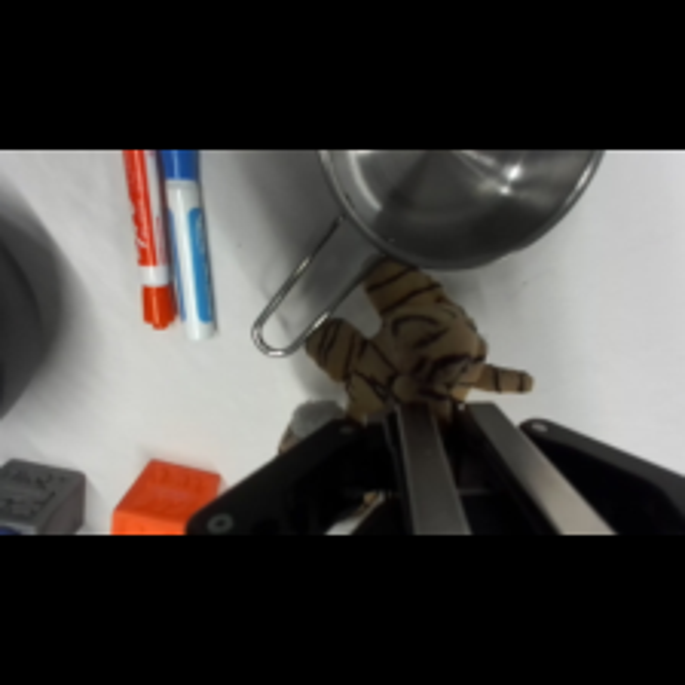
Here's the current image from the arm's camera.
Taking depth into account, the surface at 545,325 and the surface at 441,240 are 97 mm apart.
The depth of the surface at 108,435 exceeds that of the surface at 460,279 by 40 mm.
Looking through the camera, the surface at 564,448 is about 100 mm away.
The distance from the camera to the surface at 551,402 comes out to 267 mm.
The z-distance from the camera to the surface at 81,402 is 266 mm.
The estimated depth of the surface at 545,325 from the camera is 247 mm.
